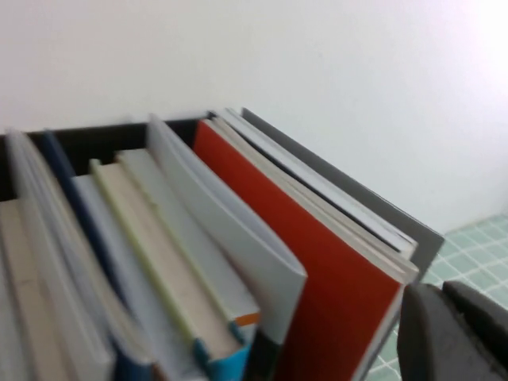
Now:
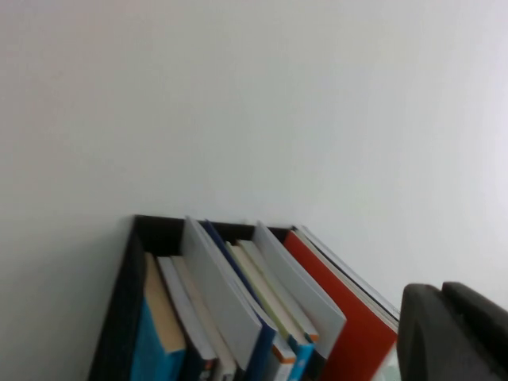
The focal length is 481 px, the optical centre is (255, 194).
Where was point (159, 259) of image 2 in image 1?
out of view
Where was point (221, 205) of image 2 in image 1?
[77, 97]
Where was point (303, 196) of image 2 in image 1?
[219, 62]
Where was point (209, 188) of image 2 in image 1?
[45, 68]
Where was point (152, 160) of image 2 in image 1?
out of view
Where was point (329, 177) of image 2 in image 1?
[256, 24]
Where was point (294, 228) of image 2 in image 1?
[211, 115]
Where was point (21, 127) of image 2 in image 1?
out of view
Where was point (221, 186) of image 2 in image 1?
[65, 61]
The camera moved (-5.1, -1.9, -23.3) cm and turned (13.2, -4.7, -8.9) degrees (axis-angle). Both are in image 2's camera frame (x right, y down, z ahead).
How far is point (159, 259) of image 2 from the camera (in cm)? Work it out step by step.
Match in image 1: out of view, so can't triangulate
Depth by eye: about 55.8 cm
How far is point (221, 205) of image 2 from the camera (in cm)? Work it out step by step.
Match in image 1: (77, 97)
Lens distortion: small
Without the rotation = (77, 97) rotated by (-13.2, 4.7, 8.9) degrees = (132, 188)
Shift in x = 132 - 221 = -89 px
Pixels from centre = 132 - 255 = -123 px
Depth = (focal length * move right - pixels from centre * move ahead) / shift = (481 * (-5.1) - (-123) * (-23.3)) / (-89) = (-2453.1 - 2865.9) / (-89) = -5319 / (-89) = 59.8 cm
